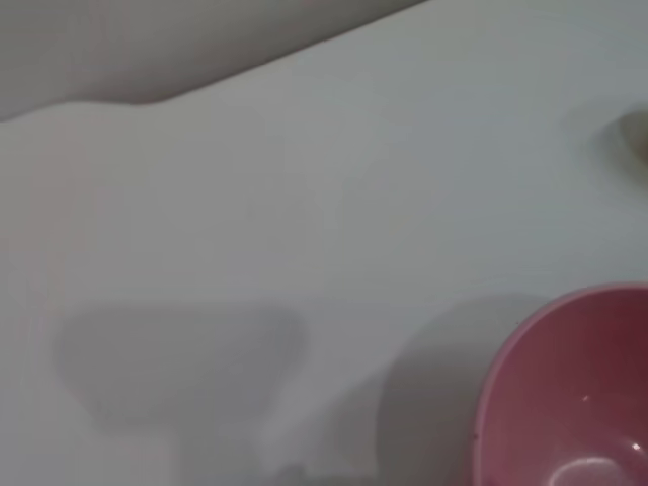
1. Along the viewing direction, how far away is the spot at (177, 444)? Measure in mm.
I'd say 252 mm.
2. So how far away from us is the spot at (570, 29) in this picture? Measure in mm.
The spot at (570, 29) sits about 404 mm away.
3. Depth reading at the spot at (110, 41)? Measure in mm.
About 319 mm from the camera.
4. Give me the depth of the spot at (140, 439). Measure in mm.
251 mm, roughly.
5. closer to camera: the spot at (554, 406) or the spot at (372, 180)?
I'd say the spot at (554, 406).
